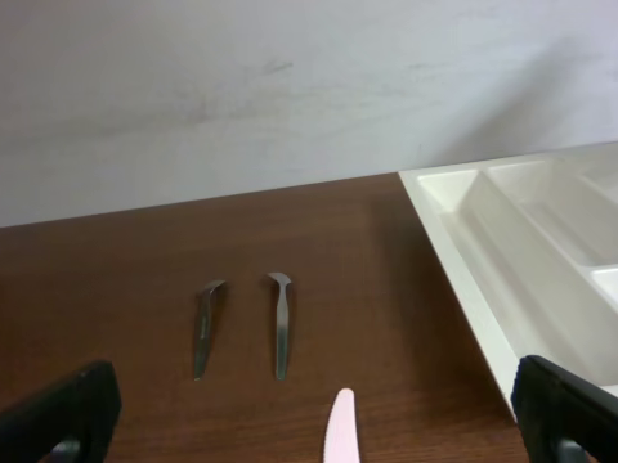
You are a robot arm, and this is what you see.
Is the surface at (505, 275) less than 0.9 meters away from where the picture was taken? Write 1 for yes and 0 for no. 1
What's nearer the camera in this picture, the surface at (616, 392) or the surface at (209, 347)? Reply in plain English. The surface at (616, 392) is closest.
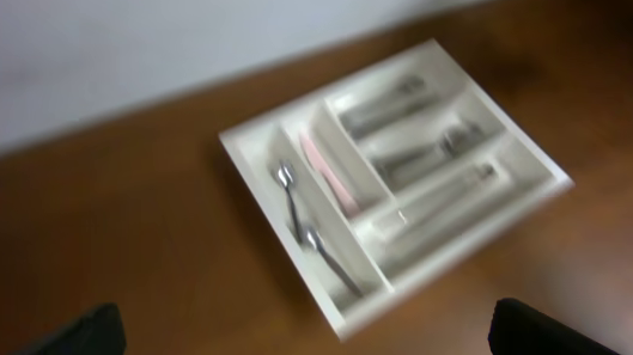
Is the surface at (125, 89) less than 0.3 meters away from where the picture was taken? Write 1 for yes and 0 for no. 0
